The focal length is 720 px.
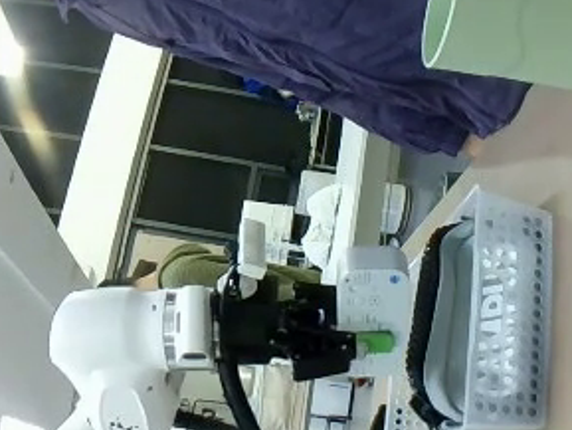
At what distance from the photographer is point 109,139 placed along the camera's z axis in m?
5.01

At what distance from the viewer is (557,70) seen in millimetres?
430

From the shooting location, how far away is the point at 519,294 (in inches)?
21.53

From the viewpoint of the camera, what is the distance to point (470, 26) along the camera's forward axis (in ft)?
1.33
